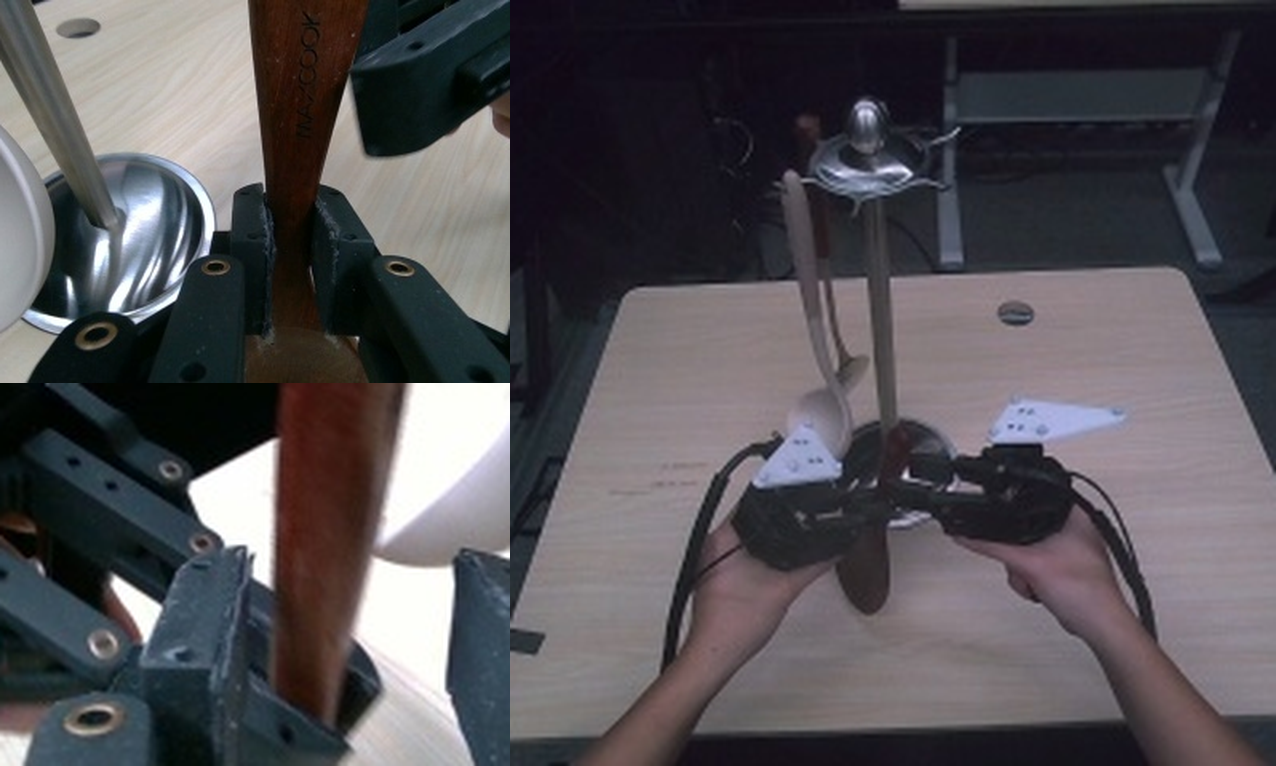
### How far is the wooden spoon at x=333, y=456 from where the picture was taken (mm)?
87

### what depth is pixel x=82, y=459 at
Use mm.
166

### Tell which is farther away: pixel x=137, y=546 or pixel x=375, y=413.
pixel x=137, y=546

### Estimate the real-world distance between the wooden spoon at x=333, y=456 and pixel x=82, y=459. Use mm.
94

